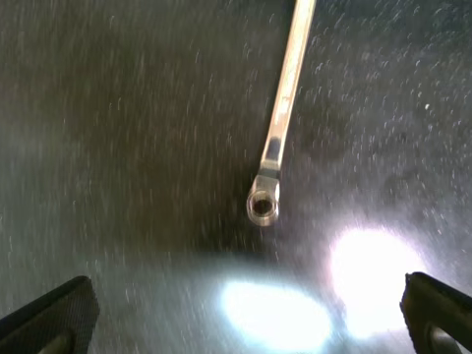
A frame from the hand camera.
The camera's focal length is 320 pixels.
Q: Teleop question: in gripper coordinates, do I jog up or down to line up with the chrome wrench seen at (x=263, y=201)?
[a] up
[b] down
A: b
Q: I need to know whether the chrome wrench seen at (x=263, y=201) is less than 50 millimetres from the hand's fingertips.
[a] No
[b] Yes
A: a
